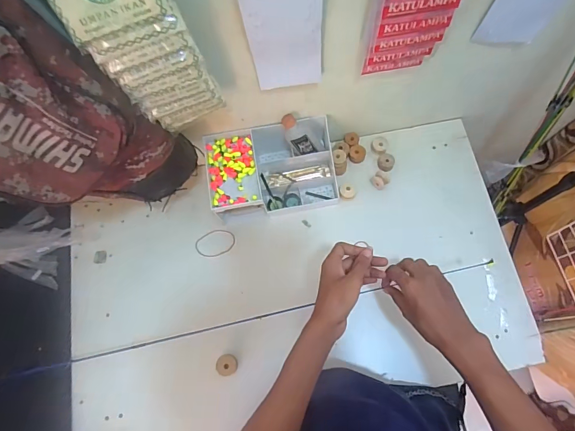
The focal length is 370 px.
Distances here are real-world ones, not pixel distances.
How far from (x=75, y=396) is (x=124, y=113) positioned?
0.505m

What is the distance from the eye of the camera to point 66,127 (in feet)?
1.304

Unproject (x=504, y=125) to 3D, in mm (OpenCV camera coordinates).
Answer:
(519, -215, 839)

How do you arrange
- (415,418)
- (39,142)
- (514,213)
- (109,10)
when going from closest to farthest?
1. (109,10)
2. (39,142)
3. (415,418)
4. (514,213)

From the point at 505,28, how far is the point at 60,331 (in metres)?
0.889

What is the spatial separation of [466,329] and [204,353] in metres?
0.450

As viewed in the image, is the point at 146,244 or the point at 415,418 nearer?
the point at 415,418

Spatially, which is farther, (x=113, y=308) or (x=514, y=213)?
(x=514, y=213)

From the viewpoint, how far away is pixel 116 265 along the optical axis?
0.730 meters

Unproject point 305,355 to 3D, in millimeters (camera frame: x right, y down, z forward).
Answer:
(23, 165, 433)

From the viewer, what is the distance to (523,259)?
3.752 ft

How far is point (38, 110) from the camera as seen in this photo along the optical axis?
368 mm

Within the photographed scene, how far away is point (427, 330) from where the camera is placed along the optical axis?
18.11 inches

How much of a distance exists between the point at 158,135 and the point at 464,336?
0.486 meters

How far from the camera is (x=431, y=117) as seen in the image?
29.43 inches

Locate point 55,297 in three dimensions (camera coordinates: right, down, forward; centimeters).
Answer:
(-42.3, 15.0, 70.9)

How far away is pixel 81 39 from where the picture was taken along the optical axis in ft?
1.184

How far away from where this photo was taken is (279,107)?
633mm

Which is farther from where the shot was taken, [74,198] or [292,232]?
[292,232]

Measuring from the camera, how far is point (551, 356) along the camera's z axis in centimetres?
103.5

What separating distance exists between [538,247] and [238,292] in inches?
37.00

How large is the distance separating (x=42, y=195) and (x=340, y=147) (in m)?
0.505

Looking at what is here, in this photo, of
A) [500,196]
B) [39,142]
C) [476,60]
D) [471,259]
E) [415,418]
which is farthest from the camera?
[500,196]
